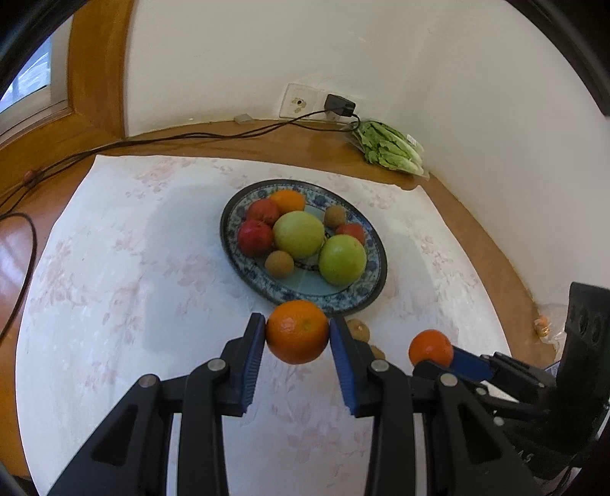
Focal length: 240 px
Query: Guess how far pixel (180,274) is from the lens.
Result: 182 mm or so.
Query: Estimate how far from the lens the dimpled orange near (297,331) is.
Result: Depth: 110 mm.
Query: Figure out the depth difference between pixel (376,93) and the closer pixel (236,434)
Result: Roughly 420 mm farther from the camera.
